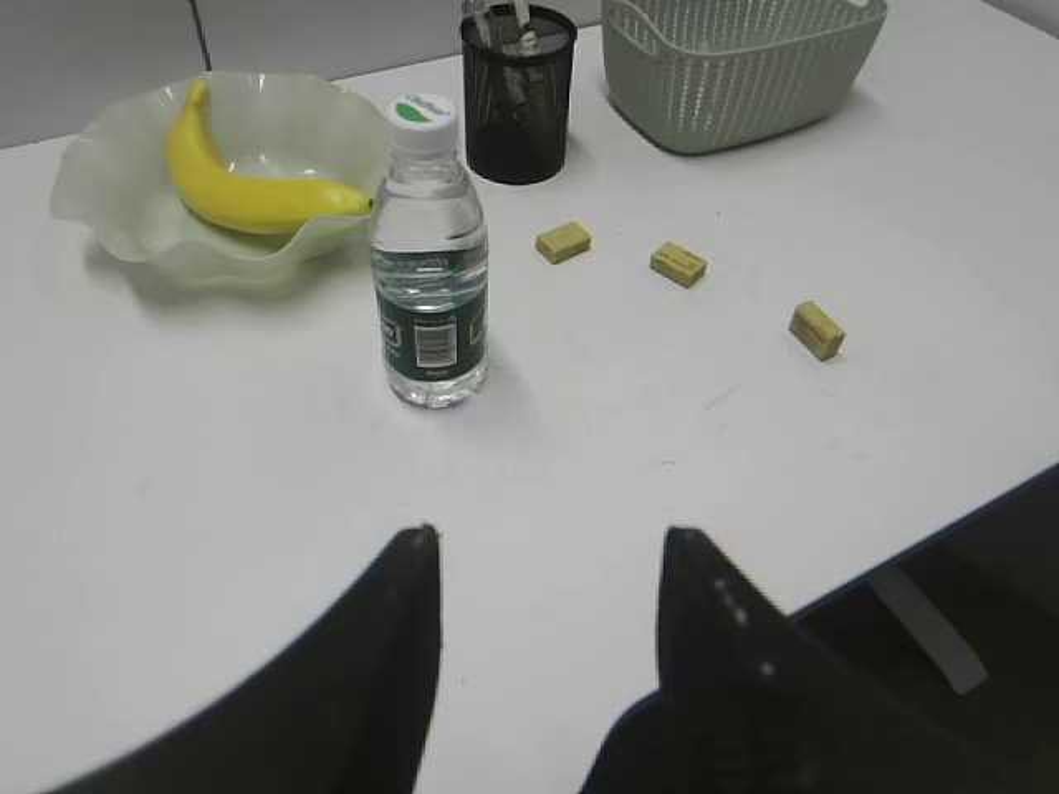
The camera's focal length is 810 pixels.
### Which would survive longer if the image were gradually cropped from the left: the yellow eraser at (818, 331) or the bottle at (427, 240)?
The yellow eraser.

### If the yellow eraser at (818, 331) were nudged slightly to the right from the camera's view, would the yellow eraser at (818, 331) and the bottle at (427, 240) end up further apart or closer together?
Further apart.

